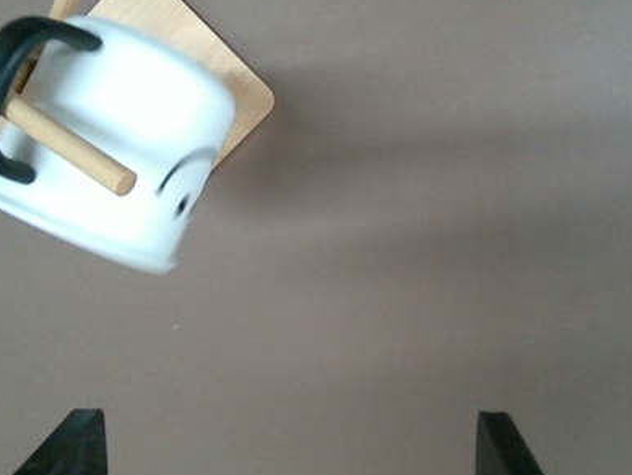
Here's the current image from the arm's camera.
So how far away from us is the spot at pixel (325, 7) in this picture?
52.2 centimetres.
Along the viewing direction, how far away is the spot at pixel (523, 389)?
57.9 centimetres.
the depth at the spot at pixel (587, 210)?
55.2 centimetres.
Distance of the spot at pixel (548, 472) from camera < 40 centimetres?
No.
